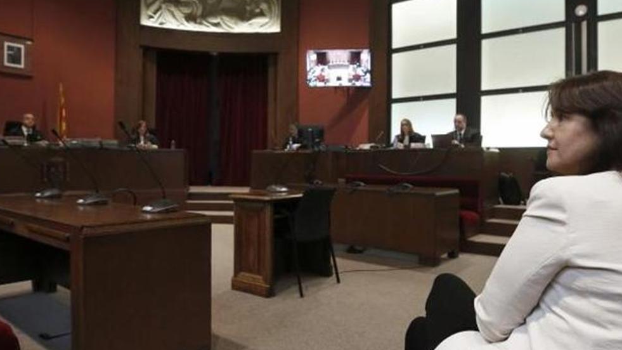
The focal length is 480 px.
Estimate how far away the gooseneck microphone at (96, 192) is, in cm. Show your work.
Edge pixels: (51, 128), (99, 204)
Physical span across the view ≈ 46.1 cm
Span in pixels = sqrt((99 - 51)^2 + (204 - 128)^2) = 90 px
Distance from the camera = focal length * physical span / span in pixels = 480 * 46.1 / 90 = 245.9 cm
